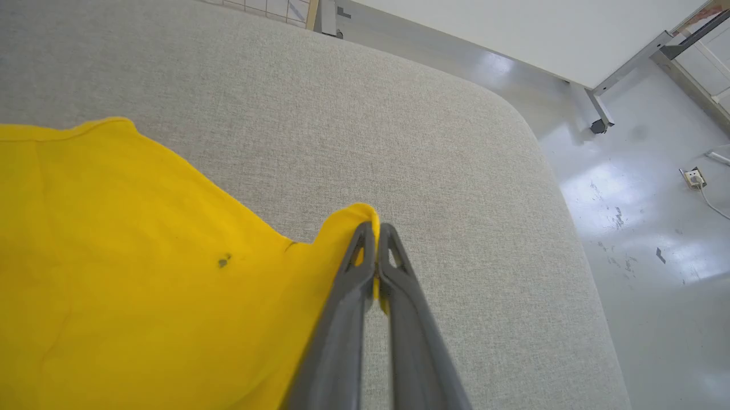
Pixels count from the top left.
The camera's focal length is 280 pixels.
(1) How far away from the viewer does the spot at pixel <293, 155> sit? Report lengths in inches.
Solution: 7.0 inches
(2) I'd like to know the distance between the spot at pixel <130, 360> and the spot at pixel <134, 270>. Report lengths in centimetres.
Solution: 3.9 centimetres
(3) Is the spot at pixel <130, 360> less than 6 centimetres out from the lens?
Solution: no
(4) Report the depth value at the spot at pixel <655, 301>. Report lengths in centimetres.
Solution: 81.4 centimetres
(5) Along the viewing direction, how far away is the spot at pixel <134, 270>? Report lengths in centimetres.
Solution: 13.0 centimetres
